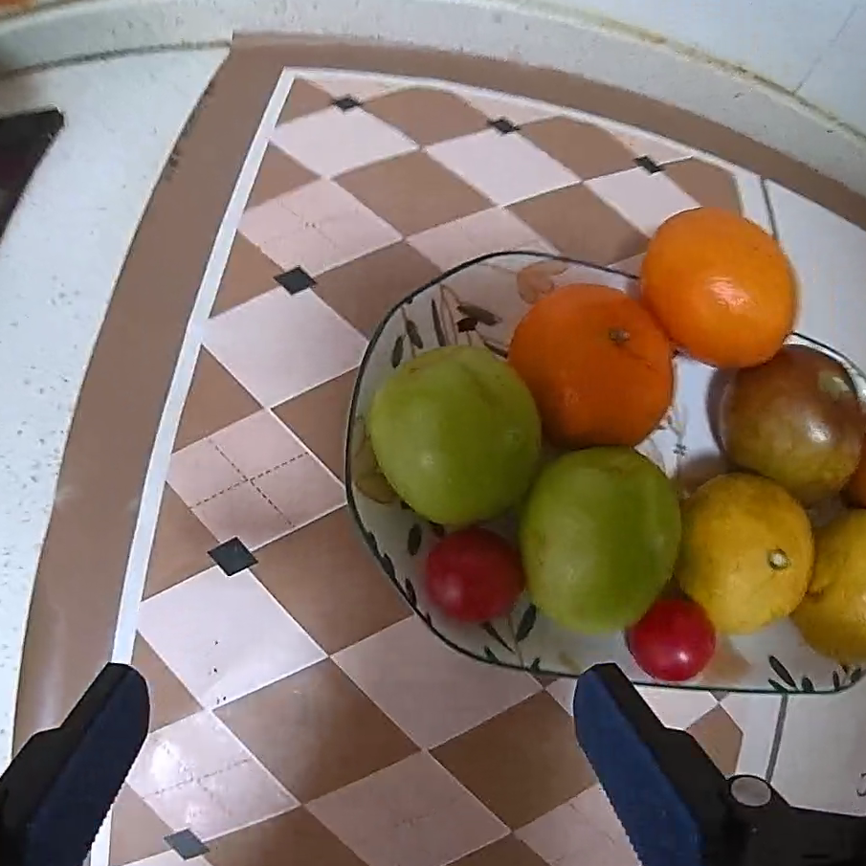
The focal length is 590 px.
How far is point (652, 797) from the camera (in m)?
0.08
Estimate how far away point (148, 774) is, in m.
0.20
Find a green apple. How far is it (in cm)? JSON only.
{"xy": [452, 422], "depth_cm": 16.3}
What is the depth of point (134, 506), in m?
0.22
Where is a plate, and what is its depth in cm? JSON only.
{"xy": [474, 305], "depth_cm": 21.6}
